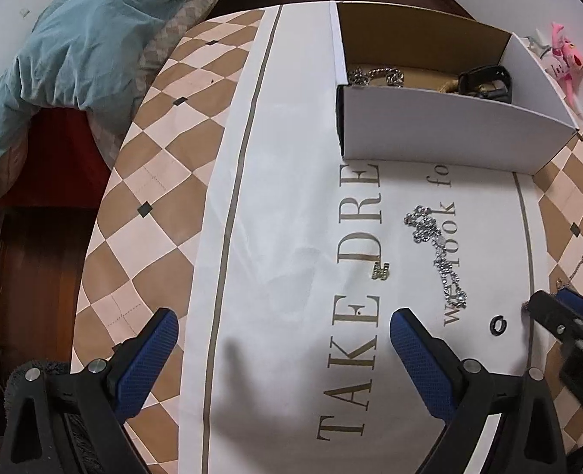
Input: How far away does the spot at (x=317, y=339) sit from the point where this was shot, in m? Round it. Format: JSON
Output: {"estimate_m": 0.15}
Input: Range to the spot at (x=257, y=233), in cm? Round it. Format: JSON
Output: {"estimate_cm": 17}
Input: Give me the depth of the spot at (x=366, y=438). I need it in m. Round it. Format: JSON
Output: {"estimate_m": 0.12}
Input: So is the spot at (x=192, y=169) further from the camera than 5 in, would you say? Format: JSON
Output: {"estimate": true}
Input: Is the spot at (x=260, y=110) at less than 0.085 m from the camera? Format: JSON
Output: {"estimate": false}
